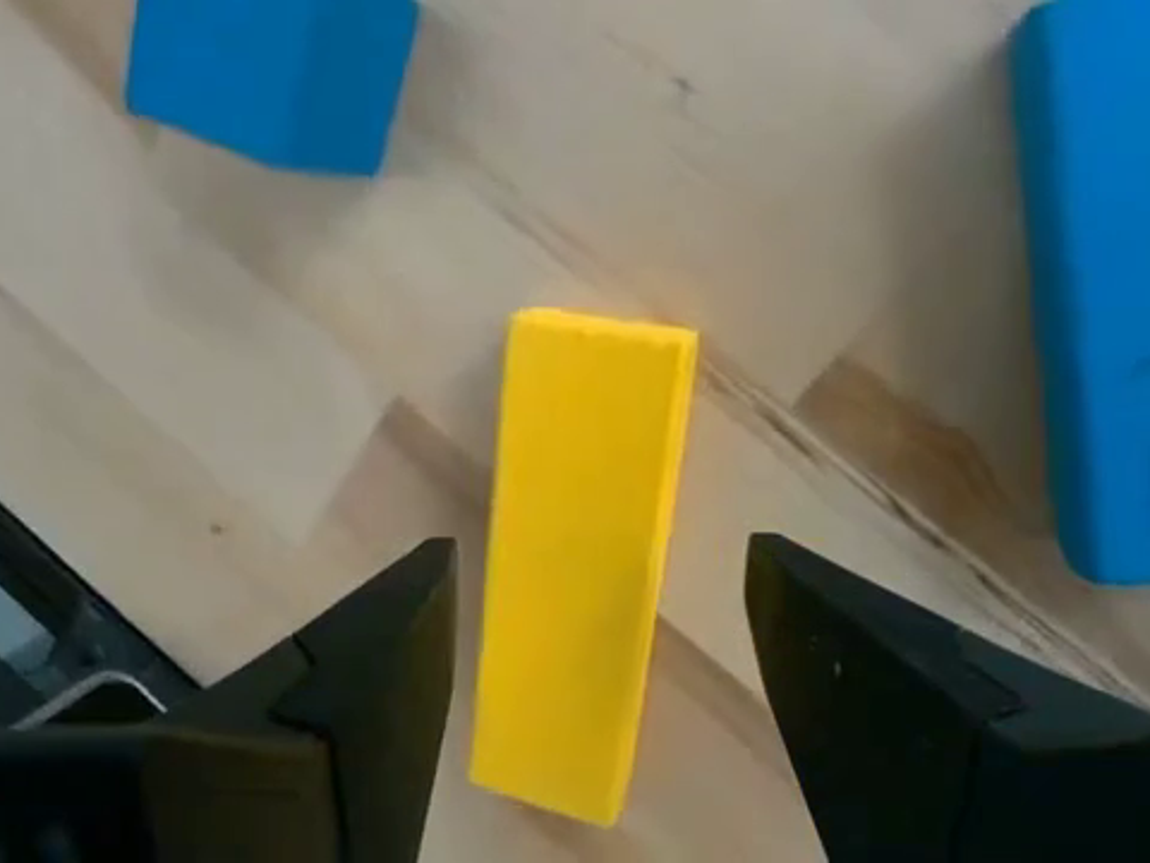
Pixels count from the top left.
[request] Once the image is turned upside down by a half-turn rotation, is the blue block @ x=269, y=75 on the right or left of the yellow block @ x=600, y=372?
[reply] right
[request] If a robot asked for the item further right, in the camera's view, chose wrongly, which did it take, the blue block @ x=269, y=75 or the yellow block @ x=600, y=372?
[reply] the blue block
